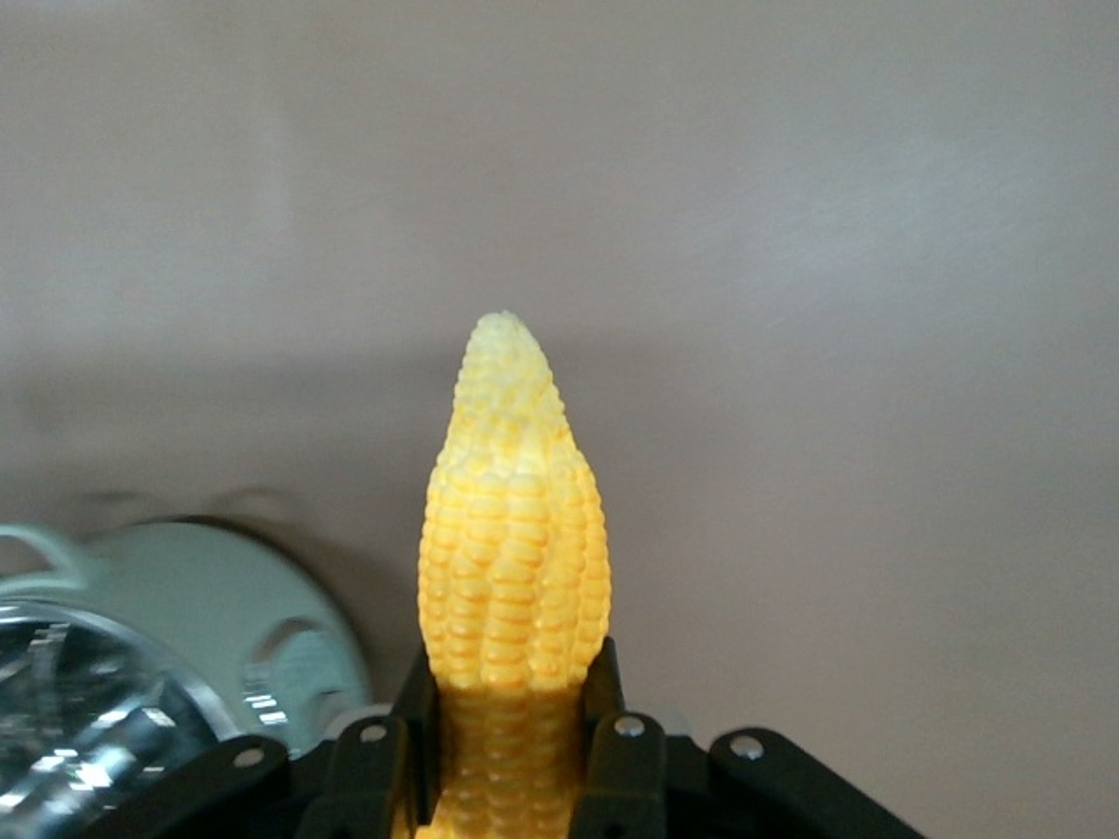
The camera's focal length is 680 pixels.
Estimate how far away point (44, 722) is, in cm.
42.9
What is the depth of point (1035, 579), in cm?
39.1
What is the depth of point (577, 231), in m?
0.390
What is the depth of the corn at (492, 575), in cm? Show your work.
Actual size ≈ 3.9 cm
Opposite edges: (420, 575), (609, 575)
Apparent size = 609 − 420 = 189 px
Depth = focal length × actual size / apparent size = 680 × 3.9 / 189 = 14.0 cm
